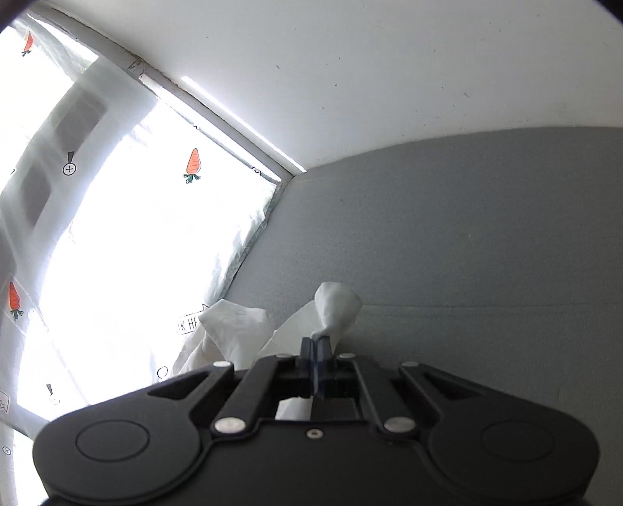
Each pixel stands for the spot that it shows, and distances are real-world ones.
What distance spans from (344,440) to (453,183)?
0.939 feet

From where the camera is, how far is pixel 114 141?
0.40 metres

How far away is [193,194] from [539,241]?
543mm

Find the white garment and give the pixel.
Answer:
(337,308)

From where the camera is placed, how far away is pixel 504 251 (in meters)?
0.20

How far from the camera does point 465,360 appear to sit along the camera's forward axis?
0.598ft

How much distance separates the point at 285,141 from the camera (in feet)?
1.64

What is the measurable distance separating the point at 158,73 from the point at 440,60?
51.0 cm

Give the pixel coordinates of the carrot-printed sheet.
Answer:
(136, 232)

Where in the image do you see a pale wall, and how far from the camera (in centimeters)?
[350, 58], 26.2 centimeters

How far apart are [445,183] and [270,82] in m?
0.29

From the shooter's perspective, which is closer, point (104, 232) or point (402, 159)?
point (402, 159)

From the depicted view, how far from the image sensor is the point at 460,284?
215 millimetres

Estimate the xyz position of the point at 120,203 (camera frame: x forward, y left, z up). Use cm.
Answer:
(43.4, 36.4, 12.6)

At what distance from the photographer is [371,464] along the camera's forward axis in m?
0.04

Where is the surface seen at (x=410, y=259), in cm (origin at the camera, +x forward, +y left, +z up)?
(26.9, -8.9, 1.2)

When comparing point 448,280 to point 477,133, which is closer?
point 448,280

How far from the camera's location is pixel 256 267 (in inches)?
20.09

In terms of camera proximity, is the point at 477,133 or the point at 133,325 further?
the point at 133,325

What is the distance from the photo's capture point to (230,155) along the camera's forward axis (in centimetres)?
54.5
